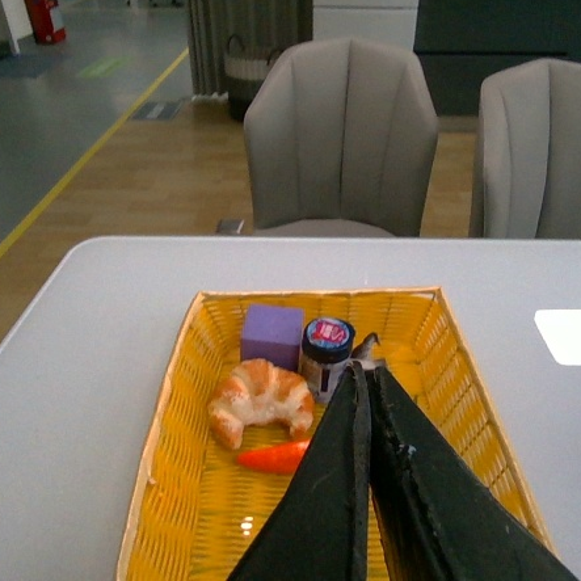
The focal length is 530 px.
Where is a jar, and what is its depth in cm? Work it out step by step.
Pixel: (329, 337)
Edges: (313, 396), (333, 317)
Size in the image = √((333 - 313)² + (396 - 317)²) = 81 px
Actual size ≈ 7.9 cm
Depth = focal length × actual size / size in the image = 530 × 7.9 / 81 = 51.7 cm
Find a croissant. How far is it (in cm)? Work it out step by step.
Pixel: (261, 394)
Edges: (208, 411), (308, 390)
Size in the image = √((308 - 208)² + (411 - 390)²) = 102 px
Actual size ≈ 9.2 cm
Depth = focal length × actual size / size in the image = 530 × 9.2 / 102 = 47.8 cm
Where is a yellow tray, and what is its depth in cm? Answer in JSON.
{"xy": [198, 508], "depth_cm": 41.7}
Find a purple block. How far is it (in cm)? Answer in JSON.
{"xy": [270, 335], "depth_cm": 50.7}
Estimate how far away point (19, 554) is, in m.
0.404
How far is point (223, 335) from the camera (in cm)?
57.3
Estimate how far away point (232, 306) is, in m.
0.571
